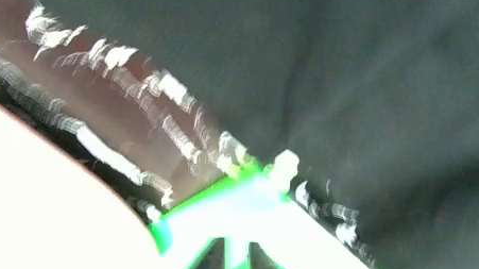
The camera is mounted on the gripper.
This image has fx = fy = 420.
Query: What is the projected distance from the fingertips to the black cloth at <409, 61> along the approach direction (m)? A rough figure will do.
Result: 0.04 m
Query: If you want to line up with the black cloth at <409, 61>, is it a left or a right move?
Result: right
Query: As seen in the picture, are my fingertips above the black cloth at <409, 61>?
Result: no
